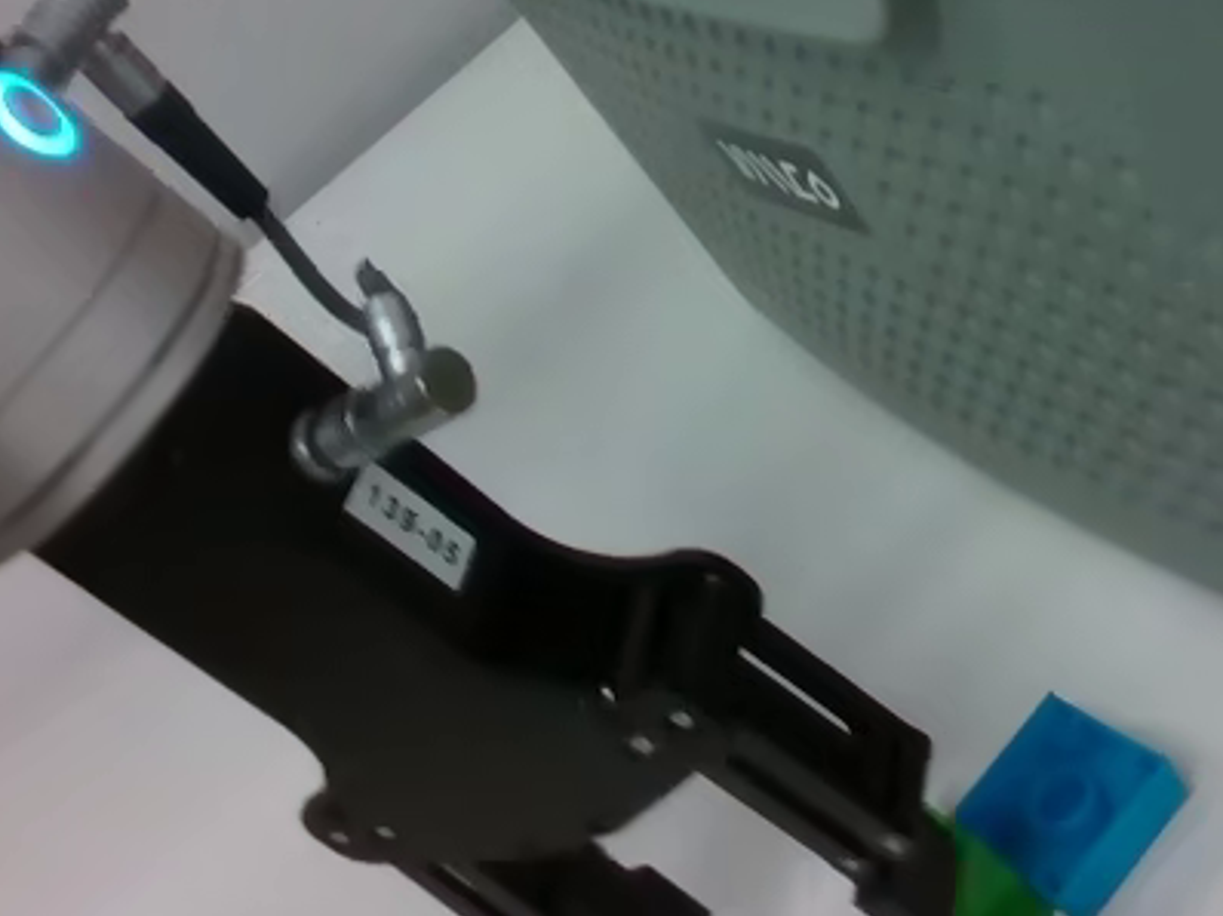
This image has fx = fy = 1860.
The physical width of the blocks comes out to 3.2 cm.
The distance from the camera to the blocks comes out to 33.3 cm.
